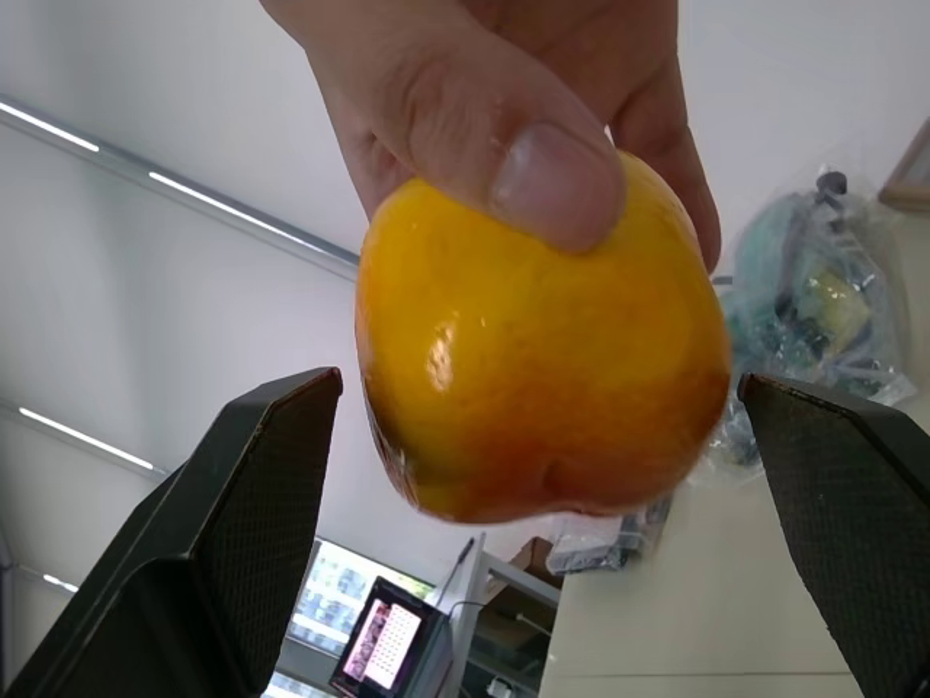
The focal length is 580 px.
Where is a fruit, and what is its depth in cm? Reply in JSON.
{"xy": [542, 327], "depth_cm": 7.6}
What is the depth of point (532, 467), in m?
0.084
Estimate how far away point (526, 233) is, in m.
0.082
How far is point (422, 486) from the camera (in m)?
0.090
